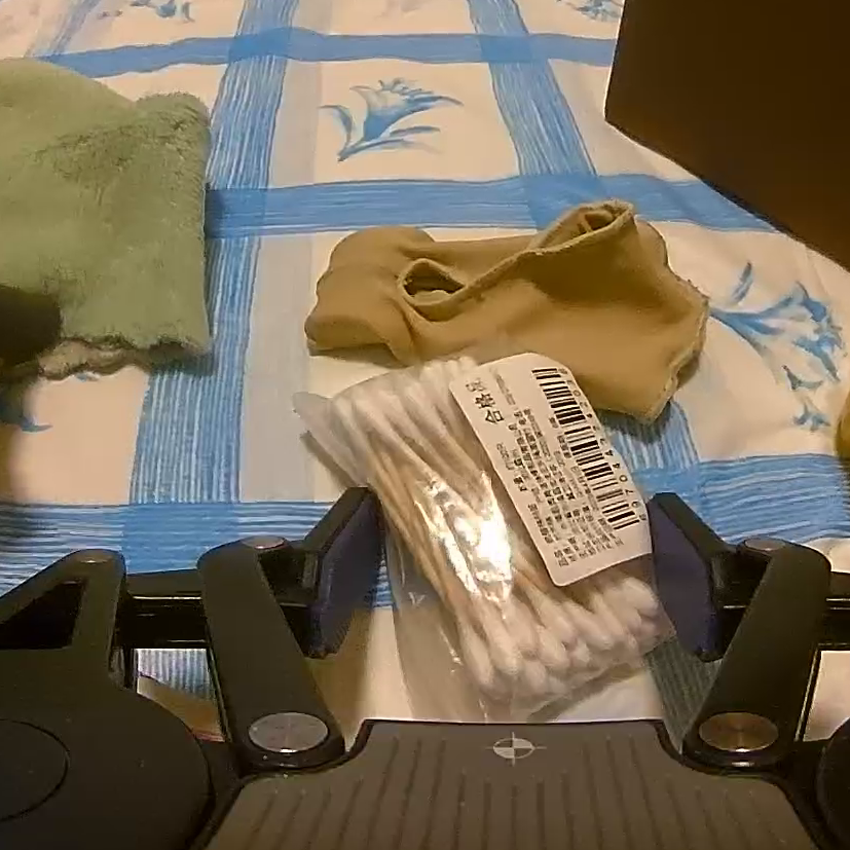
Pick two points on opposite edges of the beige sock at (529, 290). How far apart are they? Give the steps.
True size: about 10.1 cm
Edge pixels: (334, 250), (705, 327)
Size in the image = sqrt((705 - 334)^2 + (327 - 250)^2) = 379 px
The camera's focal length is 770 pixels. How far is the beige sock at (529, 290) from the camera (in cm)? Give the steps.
Distance from the camera = focal length * true size / size in the image = 770 * 10.1 / 379 = 20.5 cm
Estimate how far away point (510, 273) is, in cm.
19.2
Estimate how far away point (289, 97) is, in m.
0.281
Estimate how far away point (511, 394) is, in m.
0.143
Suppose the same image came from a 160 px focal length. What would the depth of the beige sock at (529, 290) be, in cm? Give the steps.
Distance from the camera = focal length * true size / size in the image = 160 * 10.1 / 379 = 4.3 cm
